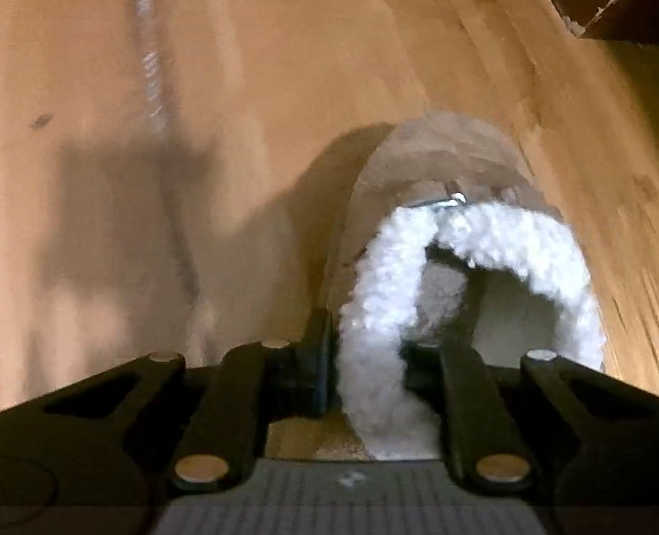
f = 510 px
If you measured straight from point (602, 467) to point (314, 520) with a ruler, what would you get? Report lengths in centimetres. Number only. 4.1
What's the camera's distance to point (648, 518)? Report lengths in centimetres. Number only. 5.0
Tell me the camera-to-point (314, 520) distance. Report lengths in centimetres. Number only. 5.9
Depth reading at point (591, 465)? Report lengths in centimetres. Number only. 6.3
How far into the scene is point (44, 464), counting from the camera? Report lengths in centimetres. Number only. 6.3
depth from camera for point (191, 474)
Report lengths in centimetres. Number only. 6.8
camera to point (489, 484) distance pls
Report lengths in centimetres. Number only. 6.4
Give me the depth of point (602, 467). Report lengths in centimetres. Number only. 6.2
